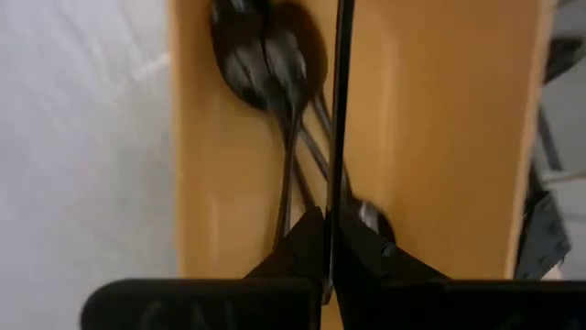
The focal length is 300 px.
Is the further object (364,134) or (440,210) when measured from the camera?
(364,134)

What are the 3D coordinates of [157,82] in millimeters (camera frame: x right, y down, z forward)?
(-70, -42, 149)

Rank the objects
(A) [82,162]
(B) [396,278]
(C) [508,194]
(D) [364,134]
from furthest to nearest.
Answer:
(D) [364,134] → (A) [82,162] → (C) [508,194] → (B) [396,278]

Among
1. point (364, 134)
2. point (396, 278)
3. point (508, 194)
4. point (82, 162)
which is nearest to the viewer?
point (396, 278)

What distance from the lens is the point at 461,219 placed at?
14.0cm

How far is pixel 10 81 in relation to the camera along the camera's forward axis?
13.1 centimetres

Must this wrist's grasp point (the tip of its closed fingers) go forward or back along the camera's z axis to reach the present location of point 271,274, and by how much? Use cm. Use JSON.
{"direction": "back", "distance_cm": 5.1}

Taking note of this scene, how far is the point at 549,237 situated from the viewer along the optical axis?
0.784 ft

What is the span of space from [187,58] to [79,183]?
0.09m

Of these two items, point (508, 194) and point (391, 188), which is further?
point (391, 188)

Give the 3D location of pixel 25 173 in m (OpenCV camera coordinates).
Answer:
(-0.125, 0.004, 0.136)

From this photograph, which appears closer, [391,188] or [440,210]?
[440,210]

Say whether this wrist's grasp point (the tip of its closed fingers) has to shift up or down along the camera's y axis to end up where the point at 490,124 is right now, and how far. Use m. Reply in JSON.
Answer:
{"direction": "up", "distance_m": 0.036}

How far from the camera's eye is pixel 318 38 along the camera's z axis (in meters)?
0.14

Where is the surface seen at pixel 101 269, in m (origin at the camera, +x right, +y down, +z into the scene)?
(-0.099, 0.053, 0.150)

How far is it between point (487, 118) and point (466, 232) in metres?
0.05

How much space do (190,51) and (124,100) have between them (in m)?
0.05

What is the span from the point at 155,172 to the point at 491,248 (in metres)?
0.16

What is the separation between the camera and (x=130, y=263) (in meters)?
0.15

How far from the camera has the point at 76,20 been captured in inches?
5.36

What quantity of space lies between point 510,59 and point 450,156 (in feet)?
0.16

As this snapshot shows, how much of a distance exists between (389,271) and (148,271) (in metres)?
0.14

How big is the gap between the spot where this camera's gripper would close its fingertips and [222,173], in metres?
0.07

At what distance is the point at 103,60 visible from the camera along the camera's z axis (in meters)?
0.14

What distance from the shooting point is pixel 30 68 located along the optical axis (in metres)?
0.13

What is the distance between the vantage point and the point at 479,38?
125mm

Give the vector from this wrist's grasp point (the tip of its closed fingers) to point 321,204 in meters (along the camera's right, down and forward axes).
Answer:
(0.005, 0.004, 0.066)
